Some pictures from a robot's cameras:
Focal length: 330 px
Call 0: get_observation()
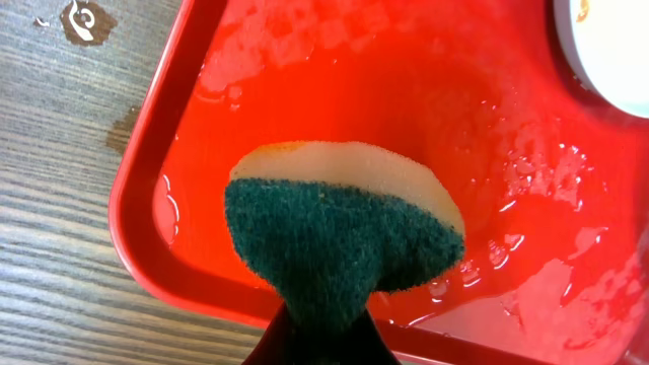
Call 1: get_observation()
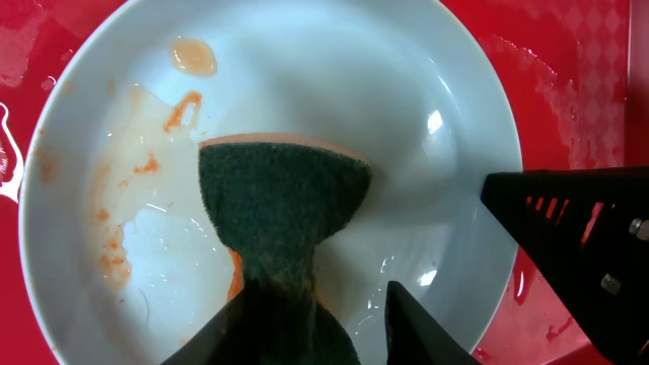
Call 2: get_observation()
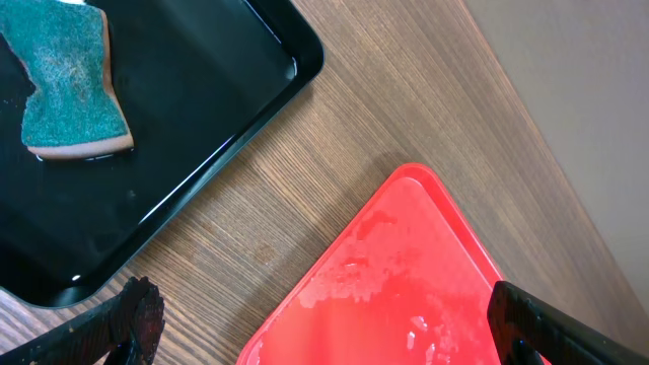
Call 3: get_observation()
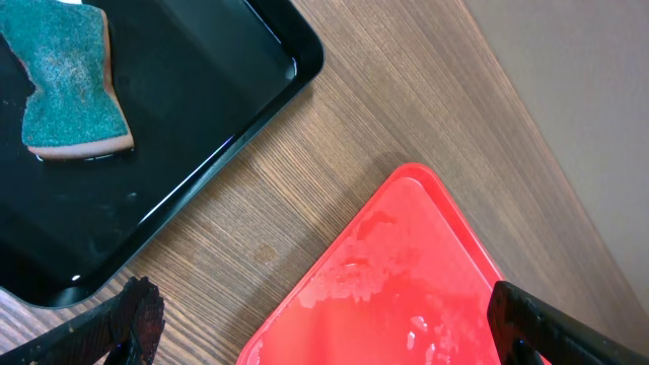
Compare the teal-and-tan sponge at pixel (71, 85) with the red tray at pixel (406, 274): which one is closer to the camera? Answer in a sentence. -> Of the two, the teal-and-tan sponge at pixel (71, 85) and the red tray at pixel (406, 274), the one nearest the camera is the teal-and-tan sponge.
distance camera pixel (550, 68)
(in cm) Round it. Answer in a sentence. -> The estimated depth of pixel (550, 68) from the camera is 44 cm.
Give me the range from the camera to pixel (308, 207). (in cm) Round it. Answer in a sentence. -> Pixel (308, 207) has a depth from the camera of 31 cm.
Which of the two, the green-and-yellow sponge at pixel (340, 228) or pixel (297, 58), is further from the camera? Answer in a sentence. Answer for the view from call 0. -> Between the green-and-yellow sponge at pixel (340, 228) and pixel (297, 58), the more distant from the lens is pixel (297, 58).
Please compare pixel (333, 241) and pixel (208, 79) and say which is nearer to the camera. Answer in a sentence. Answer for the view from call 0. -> In the comparison between pixel (333, 241) and pixel (208, 79), the closer to the camera is pixel (333, 241).
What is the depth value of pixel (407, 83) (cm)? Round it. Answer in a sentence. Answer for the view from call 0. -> The depth of pixel (407, 83) is 18 cm.
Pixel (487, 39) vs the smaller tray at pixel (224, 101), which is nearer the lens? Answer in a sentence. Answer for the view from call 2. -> Of pixel (487, 39) and the smaller tray at pixel (224, 101), the shallower in depth is the smaller tray at pixel (224, 101).
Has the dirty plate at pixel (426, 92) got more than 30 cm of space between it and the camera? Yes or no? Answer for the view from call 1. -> No.
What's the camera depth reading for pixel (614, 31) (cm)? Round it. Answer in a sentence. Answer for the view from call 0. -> By my estimate, pixel (614, 31) is 20 cm from the camera.
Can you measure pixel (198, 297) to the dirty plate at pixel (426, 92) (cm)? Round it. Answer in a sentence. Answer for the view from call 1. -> From pixel (198, 297) to the dirty plate at pixel (426, 92) it is 13 cm.
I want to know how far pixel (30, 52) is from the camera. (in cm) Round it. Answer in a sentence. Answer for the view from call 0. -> The estimated depth of pixel (30, 52) from the camera is 13 cm.
